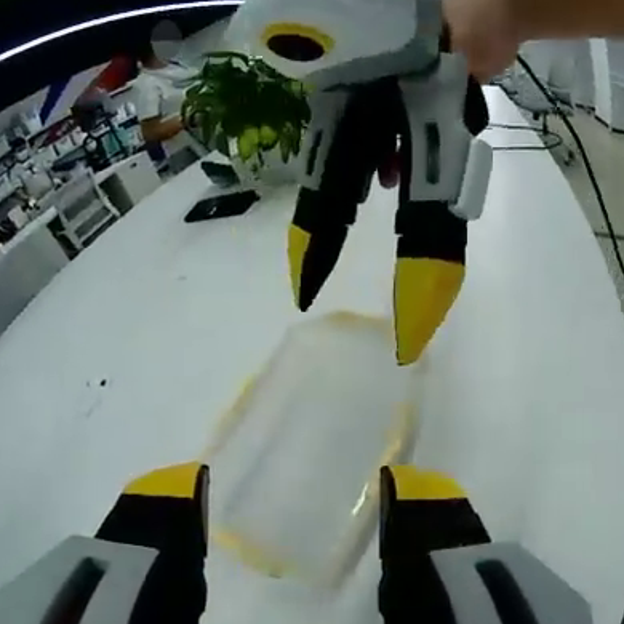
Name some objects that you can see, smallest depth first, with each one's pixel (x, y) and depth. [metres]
- clear plastic tray: [295, 461]; 0.250 m
- green potted plant: [239, 106]; 0.552 m
- black smartphone: [236, 204]; 0.663 m
- white office chair: [84, 212]; 2.532 m

